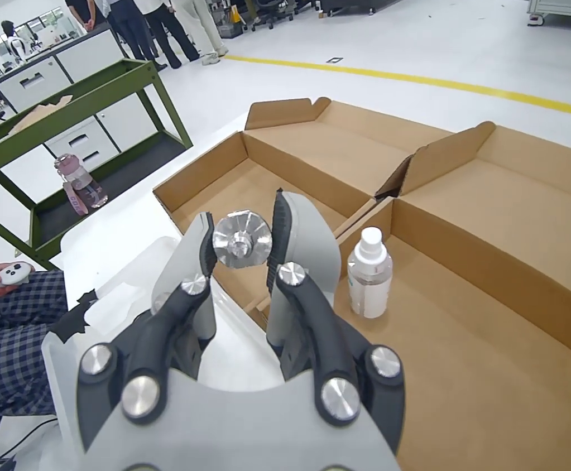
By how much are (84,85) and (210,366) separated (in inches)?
43.30

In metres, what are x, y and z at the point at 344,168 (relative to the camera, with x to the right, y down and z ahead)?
(0.086, -0.100, 0.400)

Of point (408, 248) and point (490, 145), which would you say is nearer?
point (408, 248)

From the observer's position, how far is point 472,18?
2369 millimetres

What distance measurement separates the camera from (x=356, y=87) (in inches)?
75.27

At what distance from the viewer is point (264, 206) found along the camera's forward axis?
1.533 feet

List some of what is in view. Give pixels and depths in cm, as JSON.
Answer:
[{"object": "green cart", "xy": [71, 114], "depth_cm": 63.4}, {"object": "controller", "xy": [9, 273], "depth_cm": 54.0}]

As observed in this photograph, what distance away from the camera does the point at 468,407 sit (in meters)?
0.26

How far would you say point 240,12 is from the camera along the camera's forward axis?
3.57 m

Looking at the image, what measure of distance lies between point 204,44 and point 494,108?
3148 mm

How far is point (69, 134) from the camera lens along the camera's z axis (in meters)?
1.54

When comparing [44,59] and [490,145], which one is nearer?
[490,145]

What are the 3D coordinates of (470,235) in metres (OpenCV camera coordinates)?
(0.188, 0.000, 0.287)

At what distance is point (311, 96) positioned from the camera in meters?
1.97

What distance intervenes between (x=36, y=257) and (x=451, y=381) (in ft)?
3.54

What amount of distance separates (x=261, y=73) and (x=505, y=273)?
2817 millimetres

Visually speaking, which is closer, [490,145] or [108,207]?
[490,145]

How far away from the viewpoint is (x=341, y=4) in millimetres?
3025
